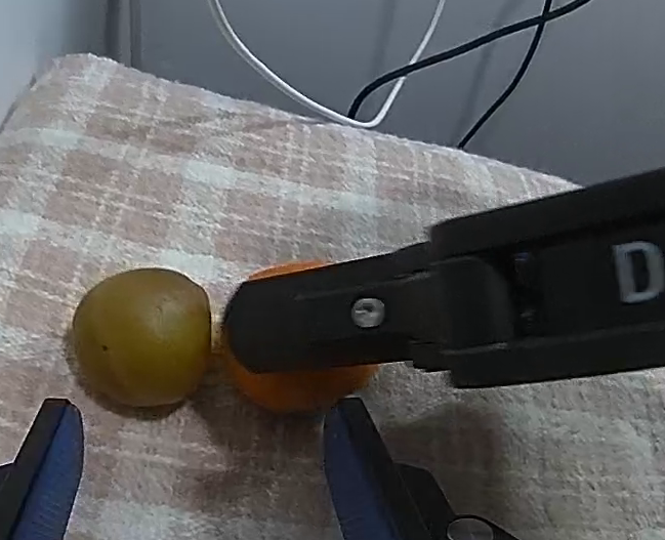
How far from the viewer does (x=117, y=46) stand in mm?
358

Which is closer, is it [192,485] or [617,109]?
[192,485]

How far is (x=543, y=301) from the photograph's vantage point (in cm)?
5.9

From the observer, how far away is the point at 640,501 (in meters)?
0.166

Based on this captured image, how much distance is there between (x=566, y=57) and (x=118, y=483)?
1.218ft

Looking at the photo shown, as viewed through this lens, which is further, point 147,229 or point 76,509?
point 147,229

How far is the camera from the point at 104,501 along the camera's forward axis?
0.404 feet

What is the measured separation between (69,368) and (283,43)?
0.920 feet

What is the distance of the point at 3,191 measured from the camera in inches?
6.56

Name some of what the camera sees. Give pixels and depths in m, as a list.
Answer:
- kiwi (142, 340): 0.127 m

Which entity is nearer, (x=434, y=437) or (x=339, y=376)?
(x=339, y=376)

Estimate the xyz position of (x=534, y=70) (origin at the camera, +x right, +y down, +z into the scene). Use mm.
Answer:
(137, -128, 386)

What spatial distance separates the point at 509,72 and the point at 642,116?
115 millimetres

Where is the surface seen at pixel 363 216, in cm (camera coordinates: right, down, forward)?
(1.0, -1.7, 20.8)

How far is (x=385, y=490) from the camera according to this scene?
0.286ft

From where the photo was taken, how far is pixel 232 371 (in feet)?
0.441

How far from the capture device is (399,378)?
17.0 cm

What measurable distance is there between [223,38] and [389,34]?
0.101 m
